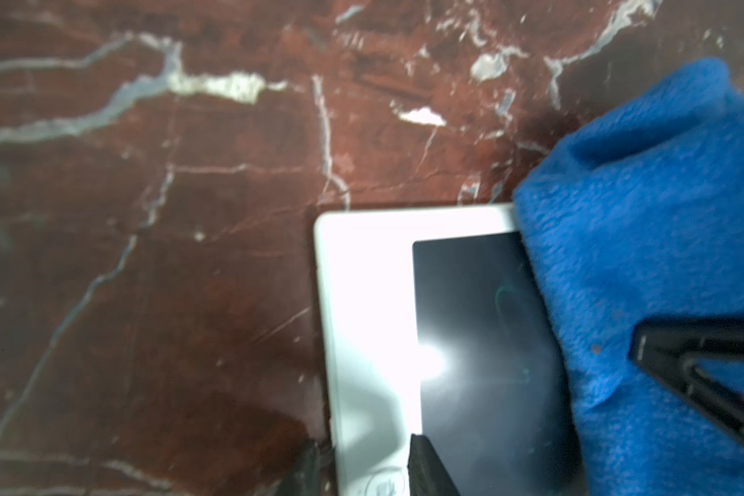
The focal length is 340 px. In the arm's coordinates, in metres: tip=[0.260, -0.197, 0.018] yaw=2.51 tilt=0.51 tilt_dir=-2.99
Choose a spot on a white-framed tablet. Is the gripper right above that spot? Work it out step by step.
White-framed tablet: at (443, 361)
Going straight down, the gripper lands at: (358, 439)
Offset right in the image ≈ 0.029 m
Offset up in the image ≈ 0.018 m
Image right, in the arm's axes = (cos(yaw), sin(yaw)) = (cos(2.51), sin(2.51)) = (-0.807, 0.590)
Image up, in the arm's axes = (-sin(yaw), cos(yaw)) = (-0.590, -0.807)
Move = offset right · image right + offset up · image up = 0.029 · (-0.807, 0.590) + 0.018 · (-0.590, -0.807) = (-0.034, 0.003) m
New position = tip + move = (0.260, -0.197) + (-0.034, 0.003) = (0.226, -0.194) m
Length of the move = √((-0.034)² + 0.003²) = 0.034 m
Lined up (within 0.02 m)? 0.034 ≥ 0.02, so no
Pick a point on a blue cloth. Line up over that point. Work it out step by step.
Blue cloth: at (668, 210)
Going straight down, the gripper lands at: (358, 439)
Offset right in the image ≈ 0.081 m
Offset up in the image ≈ 0.062 m
Image right, in the arm's axes = (cos(yaw), sin(yaw)) = (cos(2.51), sin(2.51)) = (-0.807, 0.590)
Image up, in the arm's axes = (-sin(yaw), cos(yaw)) = (-0.590, -0.807)
Move = offset right · image right + offset up · image up = 0.081 · (-0.807, 0.590) + 0.062 · (-0.590, -0.807) = (-0.102, -0.002) m
New position = tip + move = (0.260, -0.197) + (-0.102, -0.002) = (0.158, -0.199) m
Length of the move = √((-0.102)² + (-0.002)²) = 0.102 m
Lined up already (within 0.02 m)? 0.102 ≥ 0.02, so no
